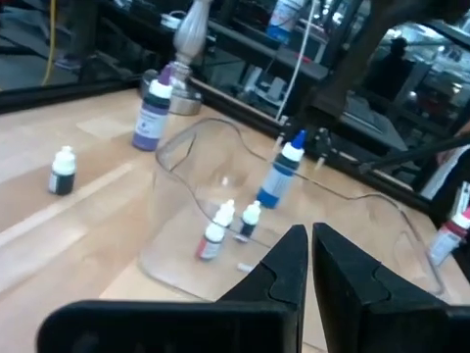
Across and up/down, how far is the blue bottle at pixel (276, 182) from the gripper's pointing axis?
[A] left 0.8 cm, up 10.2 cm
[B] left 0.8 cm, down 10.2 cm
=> B
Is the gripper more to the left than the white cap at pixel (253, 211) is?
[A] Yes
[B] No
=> B
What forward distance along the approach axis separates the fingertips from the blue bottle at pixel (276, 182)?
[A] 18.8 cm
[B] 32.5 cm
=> B
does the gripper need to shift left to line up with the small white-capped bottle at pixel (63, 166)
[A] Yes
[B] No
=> A
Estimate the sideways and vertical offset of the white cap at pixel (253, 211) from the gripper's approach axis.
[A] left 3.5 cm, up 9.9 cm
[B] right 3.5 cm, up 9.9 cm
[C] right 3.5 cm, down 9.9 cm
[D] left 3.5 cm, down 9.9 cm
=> D
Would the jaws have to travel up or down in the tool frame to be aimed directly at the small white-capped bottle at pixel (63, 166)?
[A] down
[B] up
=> A
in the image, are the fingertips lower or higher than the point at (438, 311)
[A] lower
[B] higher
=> B
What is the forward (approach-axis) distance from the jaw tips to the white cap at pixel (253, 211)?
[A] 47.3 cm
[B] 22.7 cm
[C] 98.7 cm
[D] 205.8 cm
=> B
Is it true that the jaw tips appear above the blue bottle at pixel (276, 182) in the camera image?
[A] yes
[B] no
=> B
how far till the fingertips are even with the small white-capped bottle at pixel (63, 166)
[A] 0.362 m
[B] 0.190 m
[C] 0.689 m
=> B
